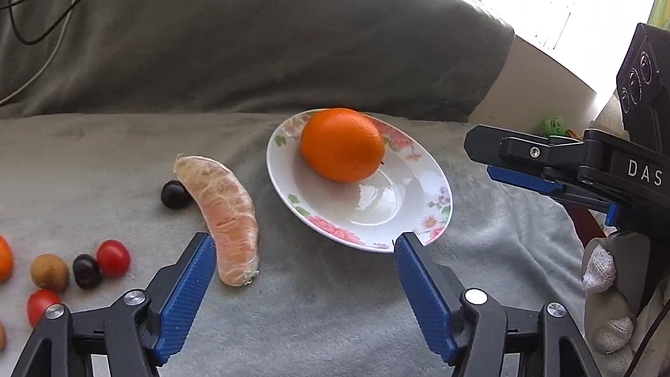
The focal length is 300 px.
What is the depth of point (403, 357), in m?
0.167
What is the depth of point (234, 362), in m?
0.148
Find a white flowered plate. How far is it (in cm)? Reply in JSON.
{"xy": [407, 195], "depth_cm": 28.6}
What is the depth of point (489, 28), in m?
0.369
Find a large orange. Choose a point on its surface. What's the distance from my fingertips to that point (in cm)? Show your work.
Where the fingertips would meet: at (305, 236), depth ≈ 13.1 cm
Large orange: at (342, 144), depth ≈ 25.9 cm
Forward = object depth - fingertip depth = 25.9 - 13.1 = 12.8 cm
Right of the fingertips ≈ 3.2 cm
Down from the fingertips ≈ -4.6 cm
Straight-line distance = √(forward² + right² + down²) = √(12.8² + 3.2² + (-4.6)²) = 14.0 cm
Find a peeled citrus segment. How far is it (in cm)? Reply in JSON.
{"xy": [225, 204], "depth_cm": 21.5}
